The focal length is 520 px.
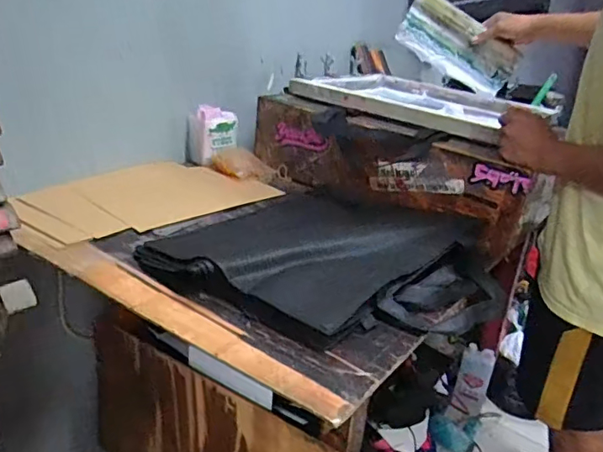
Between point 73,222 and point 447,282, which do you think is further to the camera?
point 73,222

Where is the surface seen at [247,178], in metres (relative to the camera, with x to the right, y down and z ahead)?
(-0.113, -0.101, 1.117)

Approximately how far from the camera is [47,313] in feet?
3.432

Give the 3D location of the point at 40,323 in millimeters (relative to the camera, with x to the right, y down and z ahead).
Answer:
(-500, 187, 1044)

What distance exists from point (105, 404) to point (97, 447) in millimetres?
133

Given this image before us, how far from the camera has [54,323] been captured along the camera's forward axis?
3.480ft

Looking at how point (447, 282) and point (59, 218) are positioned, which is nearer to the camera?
point (447, 282)

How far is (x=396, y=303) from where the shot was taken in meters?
0.658

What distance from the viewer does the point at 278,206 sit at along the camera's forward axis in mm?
1000

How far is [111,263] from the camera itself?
0.741 metres

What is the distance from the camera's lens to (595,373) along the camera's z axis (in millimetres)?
875

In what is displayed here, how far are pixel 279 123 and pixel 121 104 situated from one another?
328 millimetres

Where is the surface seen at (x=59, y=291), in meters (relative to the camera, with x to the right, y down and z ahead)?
(-0.463, 0.125, 1.040)

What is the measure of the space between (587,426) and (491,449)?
0.656 metres

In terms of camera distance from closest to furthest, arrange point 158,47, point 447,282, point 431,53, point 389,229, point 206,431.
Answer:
point 447,282 → point 389,229 → point 206,431 → point 158,47 → point 431,53

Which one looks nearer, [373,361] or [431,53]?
[373,361]

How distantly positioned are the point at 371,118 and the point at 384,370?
0.670m

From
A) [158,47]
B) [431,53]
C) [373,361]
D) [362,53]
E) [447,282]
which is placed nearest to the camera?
[373,361]

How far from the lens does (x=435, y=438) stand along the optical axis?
4.861 ft

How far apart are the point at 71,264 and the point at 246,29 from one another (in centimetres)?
81.1

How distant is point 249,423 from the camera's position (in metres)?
0.887

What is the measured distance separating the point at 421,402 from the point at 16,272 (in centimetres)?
79.8

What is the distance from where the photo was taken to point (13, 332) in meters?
1.023
